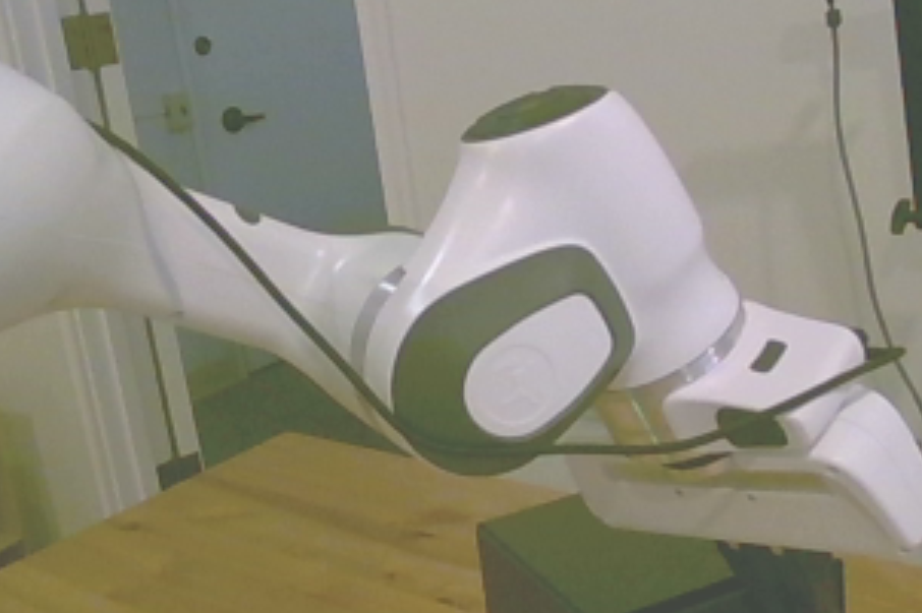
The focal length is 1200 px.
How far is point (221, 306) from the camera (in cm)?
55.9
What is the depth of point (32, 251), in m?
0.42
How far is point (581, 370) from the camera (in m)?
0.50
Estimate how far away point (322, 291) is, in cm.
57.9
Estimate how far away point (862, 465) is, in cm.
51.8
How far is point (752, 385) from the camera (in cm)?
53.0
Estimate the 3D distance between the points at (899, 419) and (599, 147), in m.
0.18
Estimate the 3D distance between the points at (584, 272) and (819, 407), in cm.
11.8
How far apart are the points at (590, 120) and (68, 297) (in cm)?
22.6
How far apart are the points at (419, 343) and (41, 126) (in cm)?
16.4
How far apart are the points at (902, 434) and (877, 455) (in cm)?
2.1
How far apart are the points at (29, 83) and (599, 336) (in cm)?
24.2
